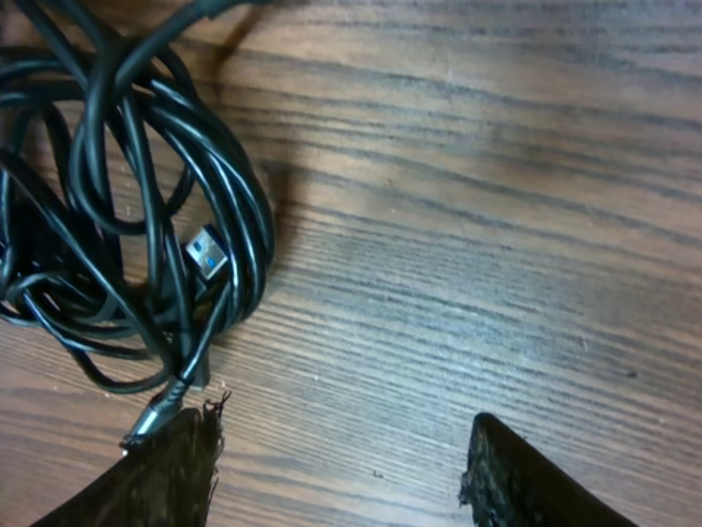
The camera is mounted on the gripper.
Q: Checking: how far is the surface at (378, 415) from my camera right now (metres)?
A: 0.174
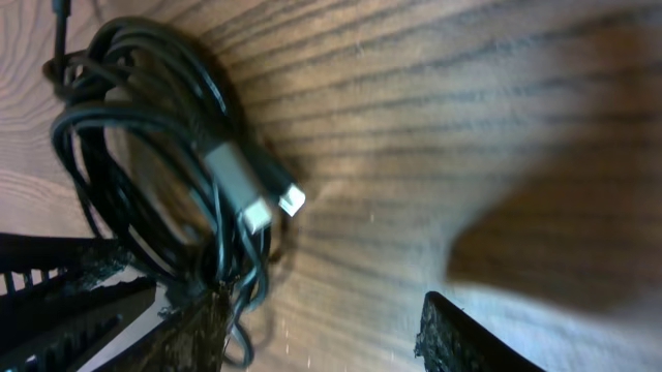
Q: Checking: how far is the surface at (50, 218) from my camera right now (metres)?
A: 0.300
